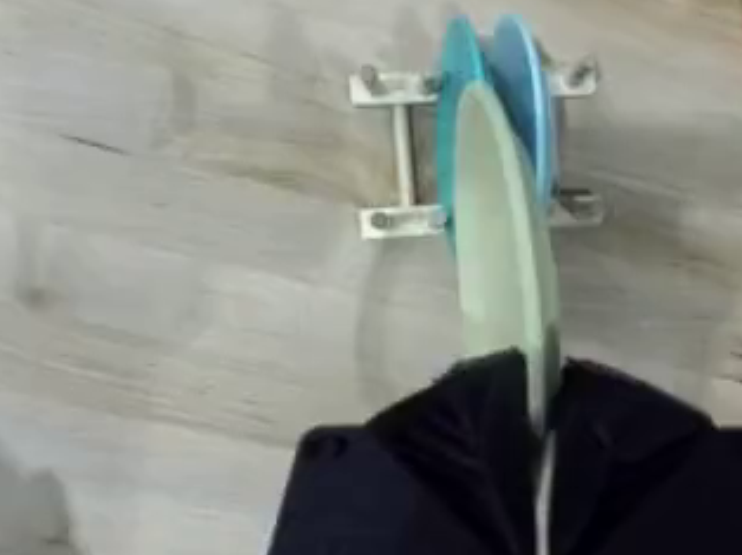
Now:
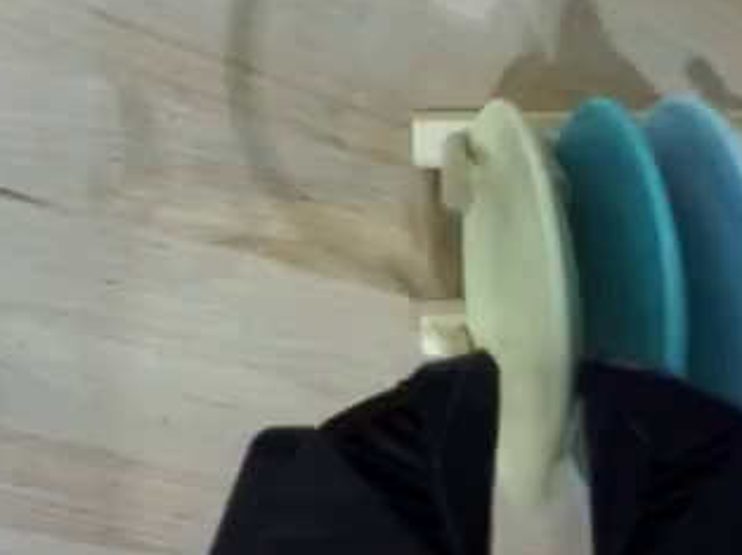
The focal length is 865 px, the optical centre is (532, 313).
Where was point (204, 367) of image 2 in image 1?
[221, 266]
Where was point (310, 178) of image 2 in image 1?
[294, 127]
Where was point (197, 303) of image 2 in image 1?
[218, 218]
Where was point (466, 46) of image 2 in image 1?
[389, 38]
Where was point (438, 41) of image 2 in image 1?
[372, 36]
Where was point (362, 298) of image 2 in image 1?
[330, 210]
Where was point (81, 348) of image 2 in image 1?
[138, 255]
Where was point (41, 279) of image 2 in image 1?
[115, 205]
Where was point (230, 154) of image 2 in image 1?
[242, 113]
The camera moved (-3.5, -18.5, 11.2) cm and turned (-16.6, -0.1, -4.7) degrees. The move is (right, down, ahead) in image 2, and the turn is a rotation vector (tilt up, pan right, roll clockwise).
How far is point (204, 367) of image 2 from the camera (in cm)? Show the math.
Same point in image 1: (221, 266)
Lens distortion: small
Corrected for the turn = (221, 266) rotated by (16.6, 0.1, 4.7) degrees = (218, -24)
Shift in y = -24 - 367 = -391 px
Pixels from centre = -24 - 313 = -337 px
Depth = (focal length * move down - pixels from centre * move ahead) / shift = (865 * (-18.5) - (-337) * 11.2) / (-391) = (-16002.5 - (-3774.4)) / (-391) = -12228.1 / (-391) = 31.3 cm
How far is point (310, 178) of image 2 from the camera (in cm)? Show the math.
Same point in image 1: (294, 127)
Lens distortion: small
Corrected for the turn = (294, 127) rotated by (16.6, 0.1, 4.7) degrees = (297, -183)
Shift in y = -183 - 178 = -361 px
Pixels from centre = -183 - 313 = -496 px
Depth = (focal length * move down - pixels from centre * move ahead) / shift = (865 * (-18.5) - (-496) * 11.2) / (-361) = (-16002.5 - (-5555.2)) / (-361) = -10447.3 / (-361) = 28.9 cm
